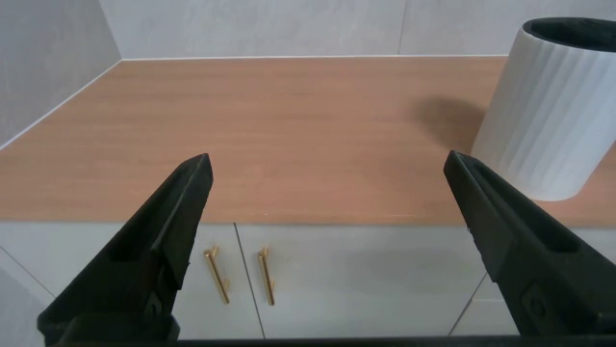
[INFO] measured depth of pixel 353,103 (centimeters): 67.9
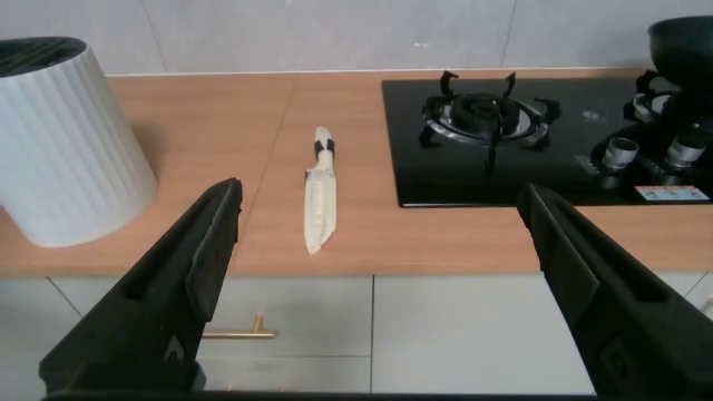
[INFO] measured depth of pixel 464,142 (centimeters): 59.6
